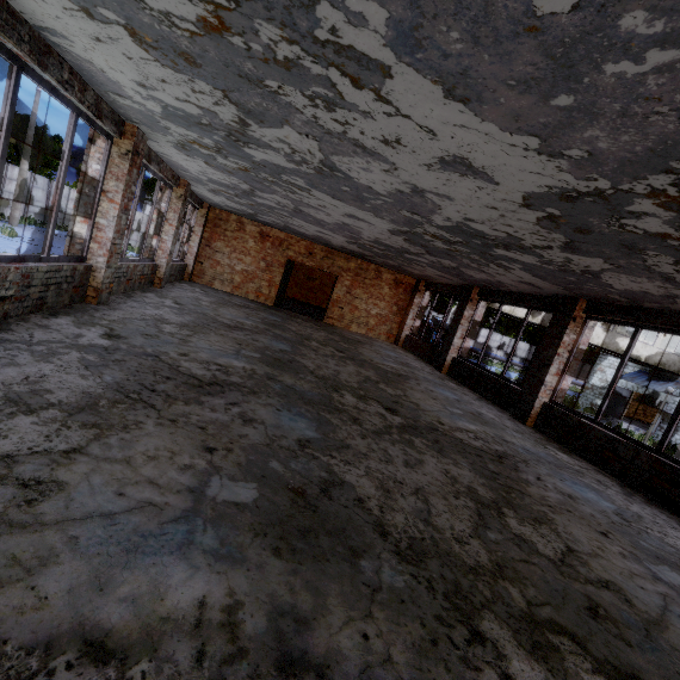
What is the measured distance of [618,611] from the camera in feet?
9.99

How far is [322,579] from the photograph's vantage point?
7.57 feet

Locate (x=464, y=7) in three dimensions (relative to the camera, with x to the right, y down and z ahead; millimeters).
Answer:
(617, -1652, 1945)

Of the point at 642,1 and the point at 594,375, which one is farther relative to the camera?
the point at 594,375

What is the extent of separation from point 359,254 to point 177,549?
14214mm

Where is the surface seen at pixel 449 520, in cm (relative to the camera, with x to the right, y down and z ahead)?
(101, 167, 354)

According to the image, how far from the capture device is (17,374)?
11.4 ft

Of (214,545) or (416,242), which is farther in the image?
(416,242)

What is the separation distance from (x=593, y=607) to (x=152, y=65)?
20.4 ft

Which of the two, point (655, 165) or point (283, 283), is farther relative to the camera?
point (283, 283)

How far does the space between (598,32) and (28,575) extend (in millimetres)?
3670

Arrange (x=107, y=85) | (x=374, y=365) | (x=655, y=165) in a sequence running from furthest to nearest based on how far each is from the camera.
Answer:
(x=374, y=365)
(x=107, y=85)
(x=655, y=165)

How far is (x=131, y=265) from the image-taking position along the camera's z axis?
347 inches

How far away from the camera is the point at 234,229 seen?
632 inches

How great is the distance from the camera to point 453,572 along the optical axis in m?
2.82

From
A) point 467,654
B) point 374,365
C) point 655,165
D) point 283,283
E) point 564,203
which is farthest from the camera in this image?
point 283,283

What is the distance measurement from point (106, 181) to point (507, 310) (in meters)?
19.8

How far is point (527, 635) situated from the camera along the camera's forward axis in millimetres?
2444

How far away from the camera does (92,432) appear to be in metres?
2.98

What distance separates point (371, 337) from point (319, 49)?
1555cm

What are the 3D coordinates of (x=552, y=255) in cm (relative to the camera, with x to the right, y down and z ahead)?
(329, -130, 604)

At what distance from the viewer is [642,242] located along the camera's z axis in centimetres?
430

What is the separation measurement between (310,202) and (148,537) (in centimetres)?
720
